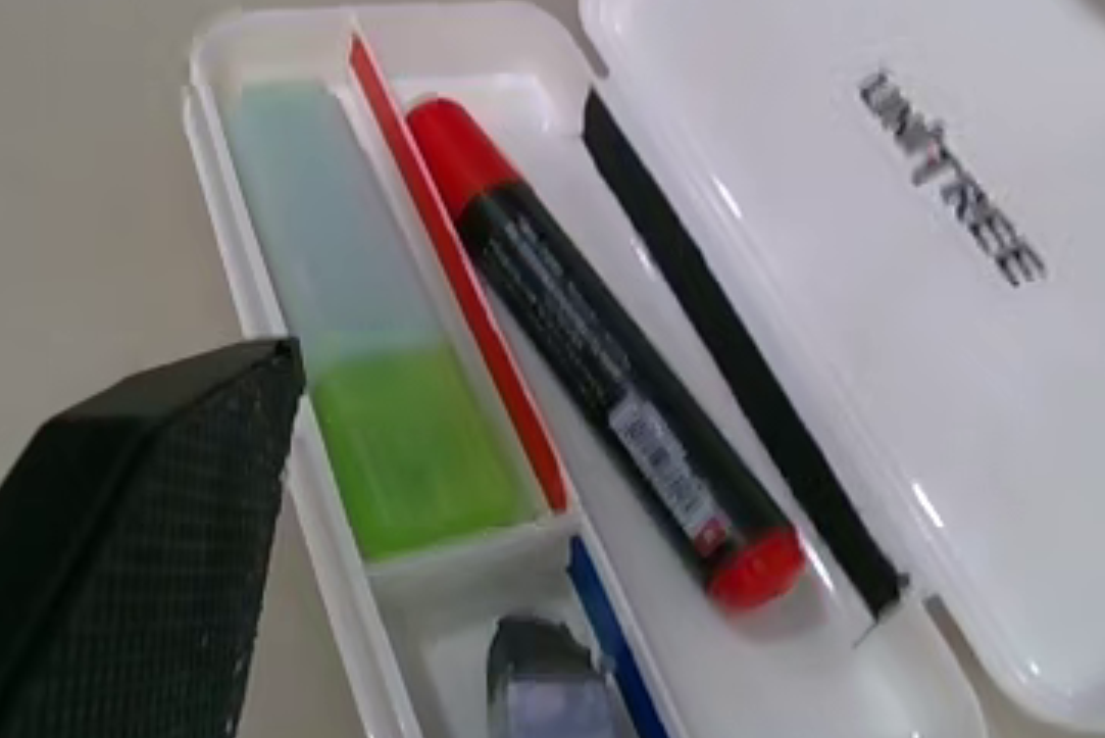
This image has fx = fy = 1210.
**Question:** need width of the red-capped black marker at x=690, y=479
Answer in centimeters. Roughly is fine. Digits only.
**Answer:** 2

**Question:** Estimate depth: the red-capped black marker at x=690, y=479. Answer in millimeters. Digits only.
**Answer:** 224

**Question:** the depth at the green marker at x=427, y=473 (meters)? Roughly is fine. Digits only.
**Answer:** 0.21

